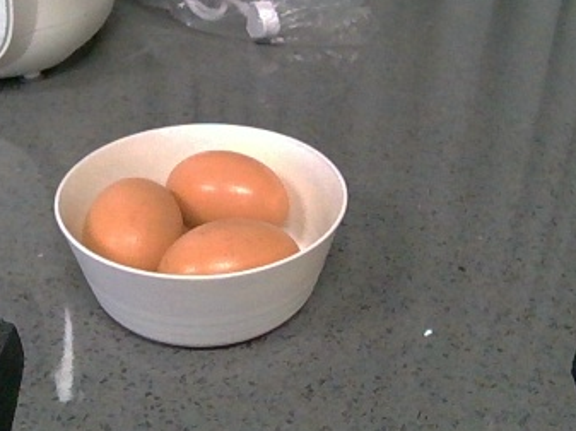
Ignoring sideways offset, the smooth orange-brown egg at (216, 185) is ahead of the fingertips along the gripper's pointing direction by 18 cm.
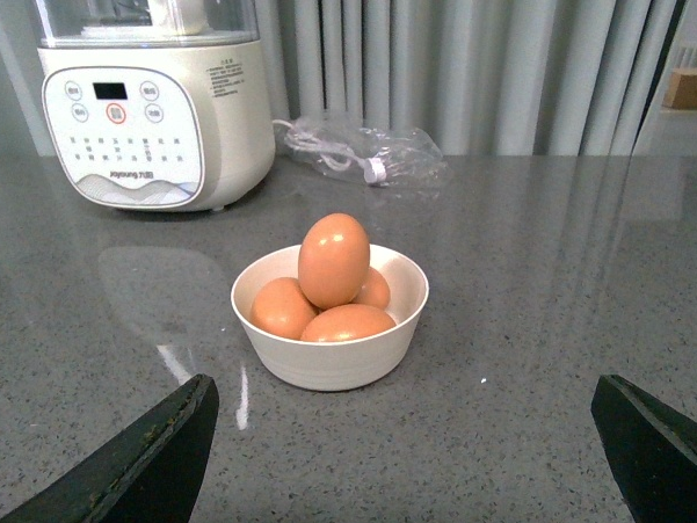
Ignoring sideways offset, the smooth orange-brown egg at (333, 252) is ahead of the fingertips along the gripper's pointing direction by 16 cm.
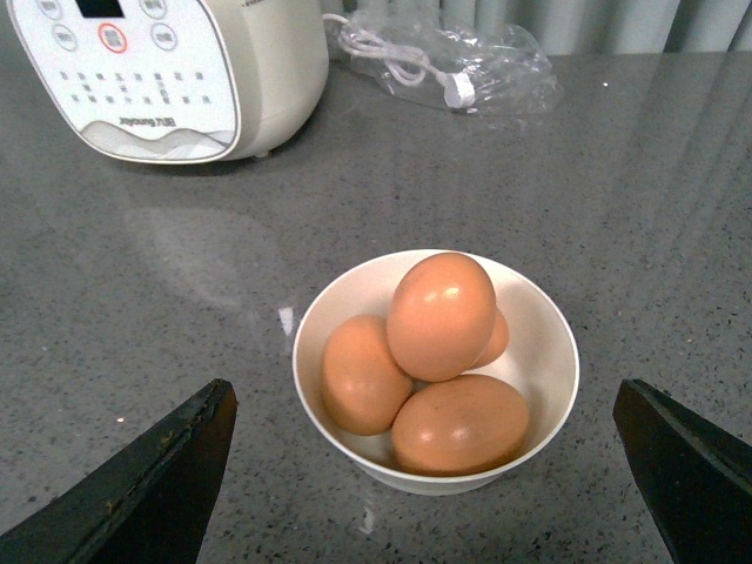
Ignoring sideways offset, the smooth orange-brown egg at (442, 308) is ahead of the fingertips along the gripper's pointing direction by 7 cm.
